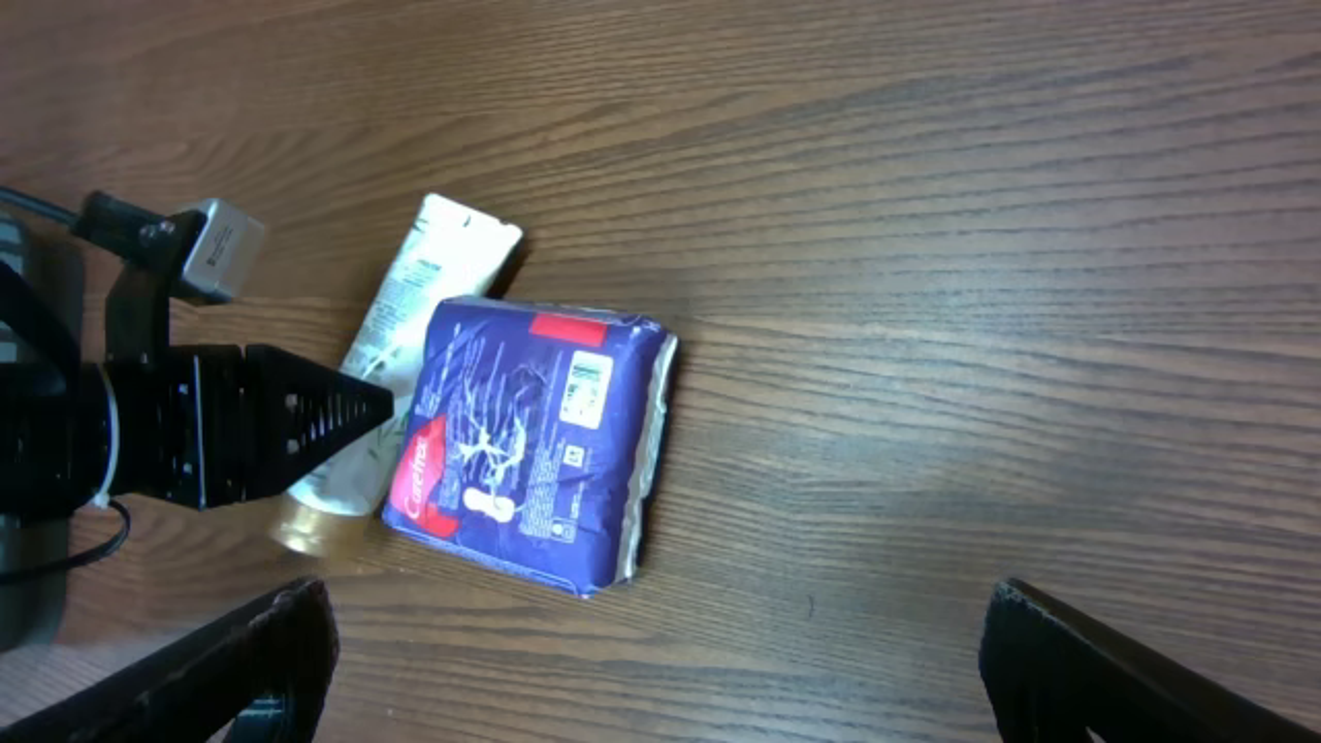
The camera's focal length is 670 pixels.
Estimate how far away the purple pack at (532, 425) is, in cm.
31.0
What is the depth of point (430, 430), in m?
0.328
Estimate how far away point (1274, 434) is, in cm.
25.6
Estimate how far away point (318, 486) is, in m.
0.371
